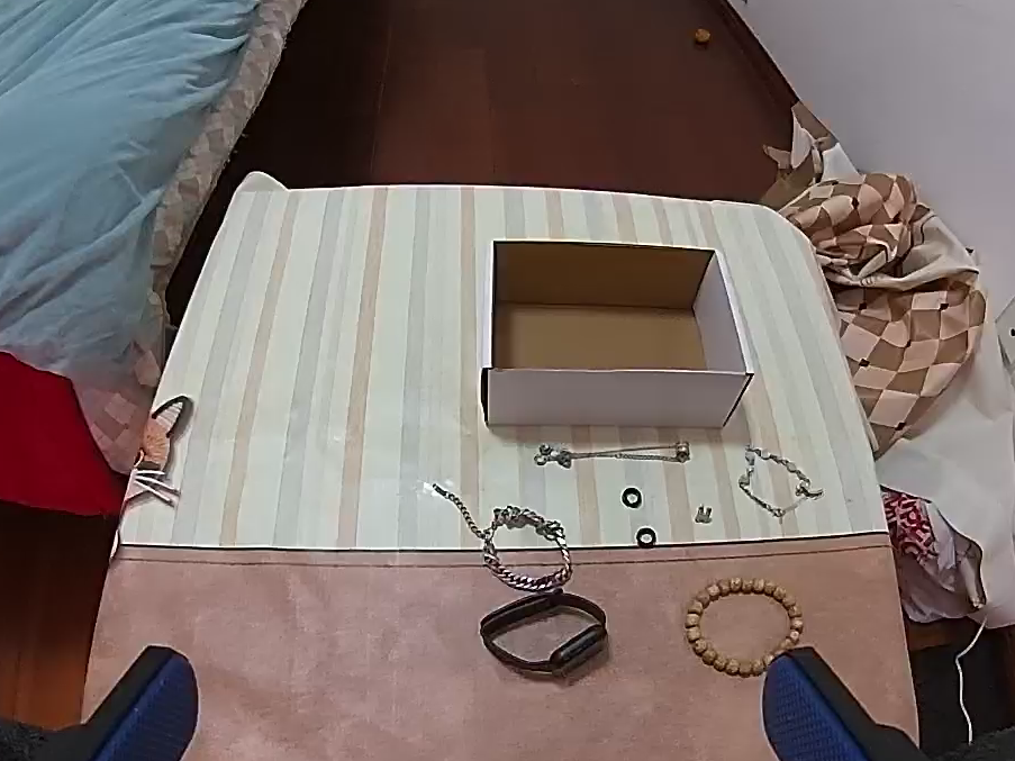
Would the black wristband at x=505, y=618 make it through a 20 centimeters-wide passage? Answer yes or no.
Yes.
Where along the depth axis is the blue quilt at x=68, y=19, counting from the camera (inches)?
25.6 inches.
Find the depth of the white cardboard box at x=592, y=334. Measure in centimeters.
53.6 centimeters.
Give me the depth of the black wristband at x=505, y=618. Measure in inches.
16.7 inches.
